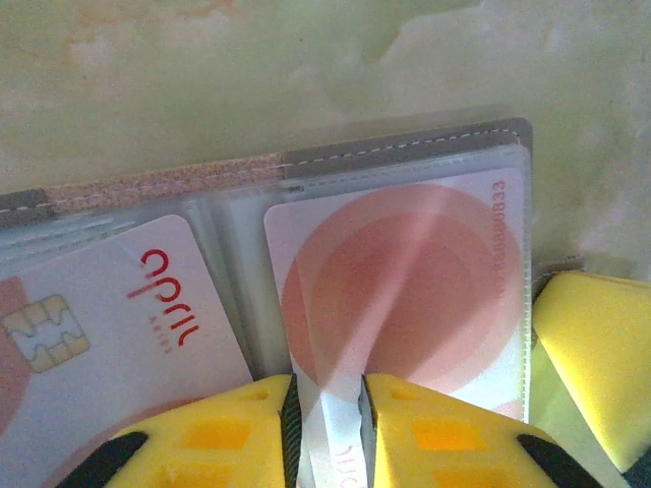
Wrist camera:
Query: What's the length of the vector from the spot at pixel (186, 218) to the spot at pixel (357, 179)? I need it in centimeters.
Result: 3 cm
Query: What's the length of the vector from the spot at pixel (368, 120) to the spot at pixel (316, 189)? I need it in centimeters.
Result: 2 cm
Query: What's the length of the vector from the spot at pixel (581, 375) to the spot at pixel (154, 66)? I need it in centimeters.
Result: 11 cm
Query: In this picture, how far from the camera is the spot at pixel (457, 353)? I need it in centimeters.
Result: 9 cm
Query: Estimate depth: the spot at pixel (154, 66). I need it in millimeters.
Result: 73 mm
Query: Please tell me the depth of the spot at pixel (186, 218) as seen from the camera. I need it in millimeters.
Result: 77 mm
